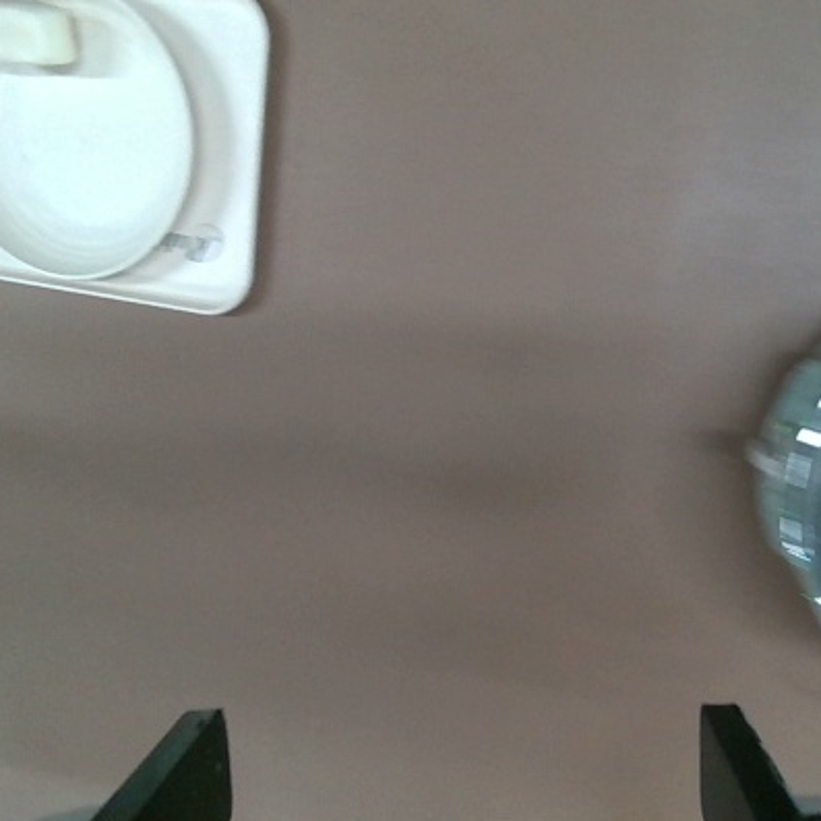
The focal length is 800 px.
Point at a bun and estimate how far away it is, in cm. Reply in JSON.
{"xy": [23, 32], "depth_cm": 52.3}
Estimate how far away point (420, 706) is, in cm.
61.8
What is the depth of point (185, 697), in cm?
65.7
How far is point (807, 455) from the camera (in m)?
0.415
